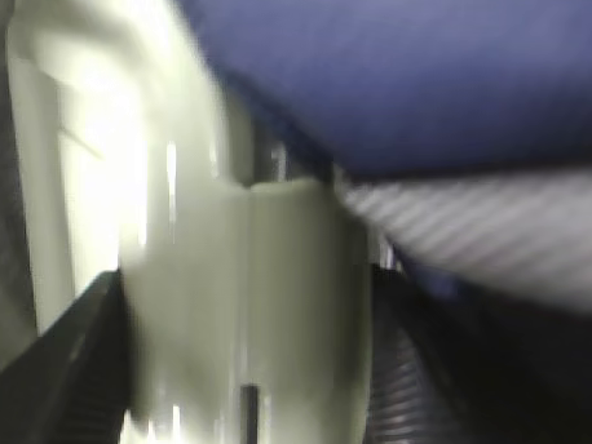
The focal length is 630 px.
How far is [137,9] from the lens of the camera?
87 mm

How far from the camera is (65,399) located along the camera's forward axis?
0.081 metres

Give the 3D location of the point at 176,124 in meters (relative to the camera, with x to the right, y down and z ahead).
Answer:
(-0.017, -0.013, 0.086)

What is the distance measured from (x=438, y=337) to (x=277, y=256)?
0.026 metres

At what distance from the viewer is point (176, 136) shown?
0.087 meters

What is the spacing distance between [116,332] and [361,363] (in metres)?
0.040

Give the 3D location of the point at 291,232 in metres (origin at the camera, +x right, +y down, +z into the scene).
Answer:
(-0.001, 0.001, 0.087)

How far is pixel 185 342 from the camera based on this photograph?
0.097m

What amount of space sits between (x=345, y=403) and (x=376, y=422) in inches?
0.78

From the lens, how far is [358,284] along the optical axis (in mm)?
99

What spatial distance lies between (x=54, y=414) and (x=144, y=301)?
27 millimetres

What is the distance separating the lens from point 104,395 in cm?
9.9

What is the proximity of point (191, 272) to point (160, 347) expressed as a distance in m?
0.016

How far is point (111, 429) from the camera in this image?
0.105 m

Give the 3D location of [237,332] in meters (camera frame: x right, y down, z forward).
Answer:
(-0.008, 0.016, 0.092)

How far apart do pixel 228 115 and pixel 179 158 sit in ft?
0.034

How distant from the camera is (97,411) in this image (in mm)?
96

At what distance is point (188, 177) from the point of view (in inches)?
3.45
